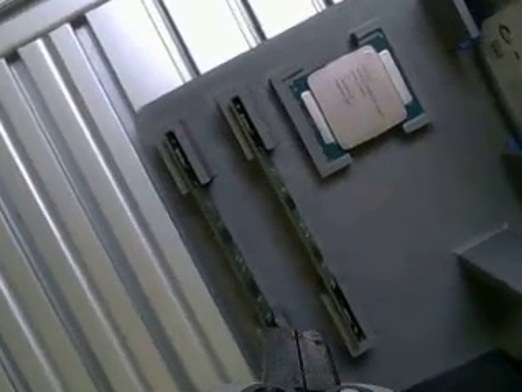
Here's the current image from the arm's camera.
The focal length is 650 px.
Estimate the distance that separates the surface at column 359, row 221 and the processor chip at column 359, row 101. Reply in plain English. The distance is about 6.3 cm.
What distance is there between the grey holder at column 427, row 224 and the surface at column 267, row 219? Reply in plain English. Roughly 8.3 cm.
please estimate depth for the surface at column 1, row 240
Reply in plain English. Close to 34.6 cm.
